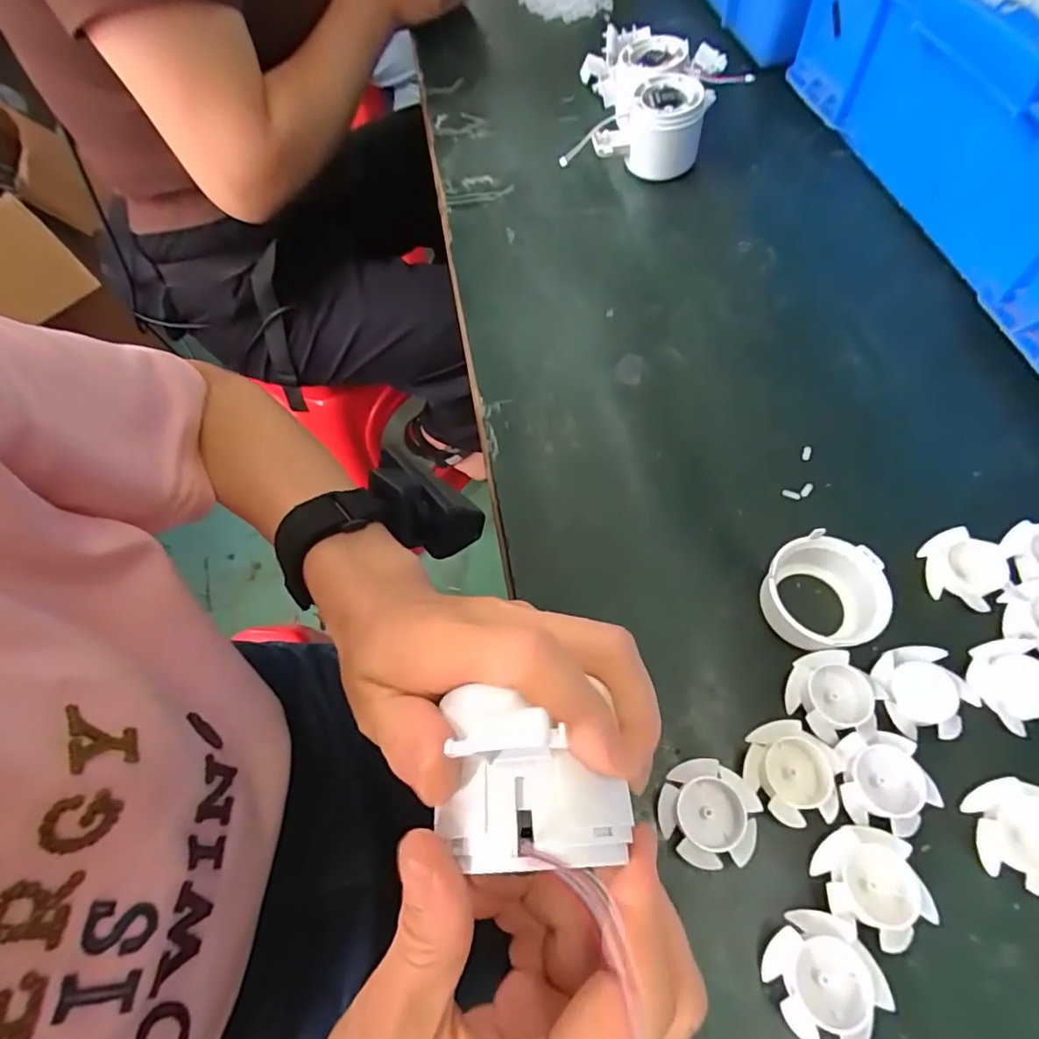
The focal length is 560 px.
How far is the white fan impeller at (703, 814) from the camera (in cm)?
23.9
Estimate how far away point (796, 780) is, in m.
0.238
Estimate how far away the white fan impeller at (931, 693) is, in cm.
25.6
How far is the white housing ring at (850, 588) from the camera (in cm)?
27.4
